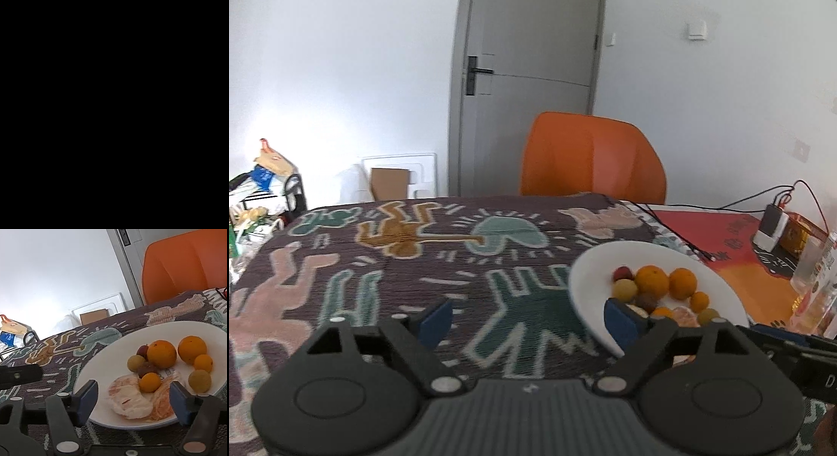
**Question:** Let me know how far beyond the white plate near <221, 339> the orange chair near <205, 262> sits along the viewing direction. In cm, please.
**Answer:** 47.7 cm.

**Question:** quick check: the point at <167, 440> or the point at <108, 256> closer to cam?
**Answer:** The point at <167, 440>.

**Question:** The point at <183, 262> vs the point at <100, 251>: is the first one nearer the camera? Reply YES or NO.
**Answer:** YES.

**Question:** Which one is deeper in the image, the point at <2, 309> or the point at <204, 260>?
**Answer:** The point at <2, 309>.

